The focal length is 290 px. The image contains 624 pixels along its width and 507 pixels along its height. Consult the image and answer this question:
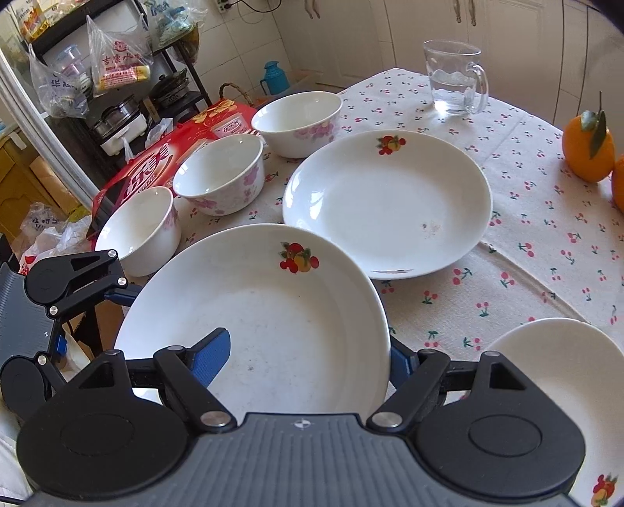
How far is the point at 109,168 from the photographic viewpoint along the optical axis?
1.028 meters

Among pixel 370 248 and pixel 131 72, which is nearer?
pixel 370 248

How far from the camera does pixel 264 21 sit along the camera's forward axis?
1271 mm

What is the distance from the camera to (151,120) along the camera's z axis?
42.06 inches

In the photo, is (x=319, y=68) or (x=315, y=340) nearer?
(x=315, y=340)

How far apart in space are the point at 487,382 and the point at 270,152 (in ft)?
1.170

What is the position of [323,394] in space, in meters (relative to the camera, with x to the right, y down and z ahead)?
(0.010, 0.061, 0.130)

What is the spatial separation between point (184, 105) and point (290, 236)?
52.86 inches

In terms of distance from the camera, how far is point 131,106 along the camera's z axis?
37.94 inches

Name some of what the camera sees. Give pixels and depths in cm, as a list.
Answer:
- red package (155, 160): 53.8 cm

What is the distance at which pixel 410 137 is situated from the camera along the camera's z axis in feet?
0.863

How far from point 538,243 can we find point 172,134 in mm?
712

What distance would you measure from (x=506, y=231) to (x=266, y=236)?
204mm

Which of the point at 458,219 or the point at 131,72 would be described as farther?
the point at 131,72

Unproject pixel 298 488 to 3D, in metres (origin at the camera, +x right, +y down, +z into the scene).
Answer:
(-0.001, 0.037, 0.038)

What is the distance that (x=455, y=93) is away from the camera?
0.288 m

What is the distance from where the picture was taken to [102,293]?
17.5cm

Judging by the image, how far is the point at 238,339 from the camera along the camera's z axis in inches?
6.46
